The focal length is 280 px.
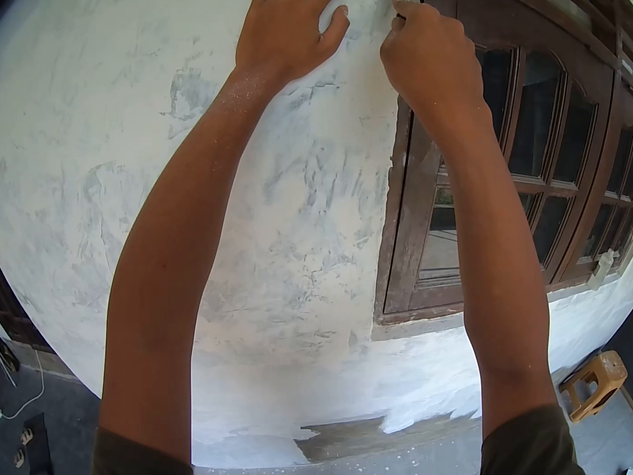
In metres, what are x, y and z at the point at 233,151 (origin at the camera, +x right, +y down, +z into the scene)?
(-0.069, -0.070, 0.211)

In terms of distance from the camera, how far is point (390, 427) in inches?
33.36

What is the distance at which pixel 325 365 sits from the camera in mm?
528

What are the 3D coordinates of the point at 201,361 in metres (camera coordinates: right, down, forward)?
(-0.246, 0.250, 0.496)

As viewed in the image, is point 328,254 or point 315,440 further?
point 315,440

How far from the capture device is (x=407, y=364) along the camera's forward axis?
573 mm

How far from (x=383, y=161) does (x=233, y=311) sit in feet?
1.07

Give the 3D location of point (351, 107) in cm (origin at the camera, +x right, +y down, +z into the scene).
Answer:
(3.5, -14.8, 28.4)

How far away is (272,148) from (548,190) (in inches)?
19.76

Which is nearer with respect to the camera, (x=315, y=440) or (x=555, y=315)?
(x=555, y=315)

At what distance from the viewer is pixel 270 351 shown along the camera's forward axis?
1.606 feet

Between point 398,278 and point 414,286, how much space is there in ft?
0.15

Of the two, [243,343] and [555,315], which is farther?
[555,315]

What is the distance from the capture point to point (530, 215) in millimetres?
430

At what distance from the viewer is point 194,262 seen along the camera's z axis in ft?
0.64

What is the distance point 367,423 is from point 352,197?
82.9cm

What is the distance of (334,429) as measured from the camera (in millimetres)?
795

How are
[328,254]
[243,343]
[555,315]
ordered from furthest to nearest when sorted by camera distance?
1. [555,315]
2. [243,343]
3. [328,254]

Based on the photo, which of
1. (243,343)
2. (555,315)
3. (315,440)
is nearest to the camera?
(243,343)

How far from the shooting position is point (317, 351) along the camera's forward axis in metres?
0.50

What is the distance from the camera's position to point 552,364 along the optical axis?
0.88 meters

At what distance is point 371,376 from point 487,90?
64.1 centimetres

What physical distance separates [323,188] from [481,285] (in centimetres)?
21.8
